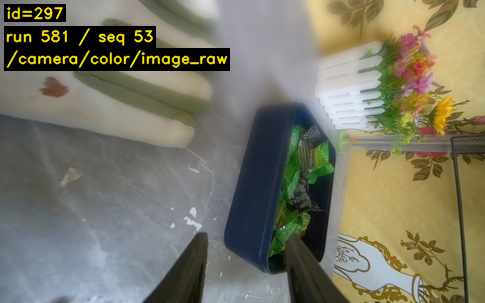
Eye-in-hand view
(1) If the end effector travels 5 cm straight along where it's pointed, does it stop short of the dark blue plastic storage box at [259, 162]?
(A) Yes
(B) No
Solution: A
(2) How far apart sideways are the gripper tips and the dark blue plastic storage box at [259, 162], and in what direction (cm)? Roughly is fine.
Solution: 2 cm to the right
